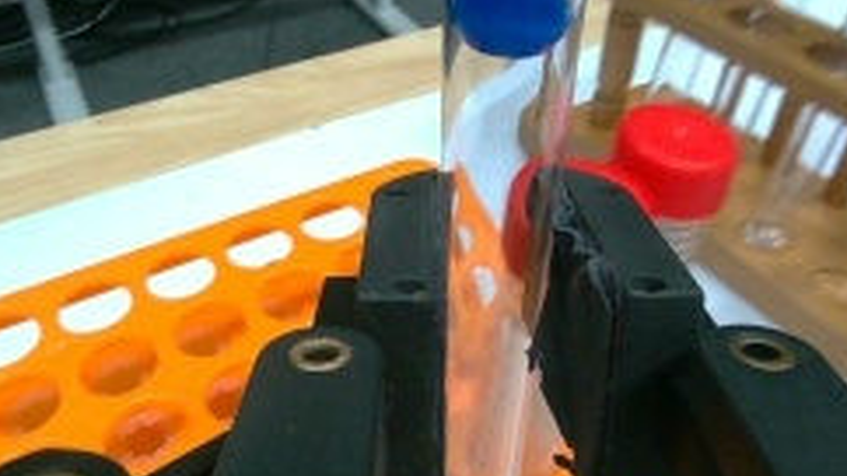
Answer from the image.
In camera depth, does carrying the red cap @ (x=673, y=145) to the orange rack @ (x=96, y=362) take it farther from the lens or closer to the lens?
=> farther
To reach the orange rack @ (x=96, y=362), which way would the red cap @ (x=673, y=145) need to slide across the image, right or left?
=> left
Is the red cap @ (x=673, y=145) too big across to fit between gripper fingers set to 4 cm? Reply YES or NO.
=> NO
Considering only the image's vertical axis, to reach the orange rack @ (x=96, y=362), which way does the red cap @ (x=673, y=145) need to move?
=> down
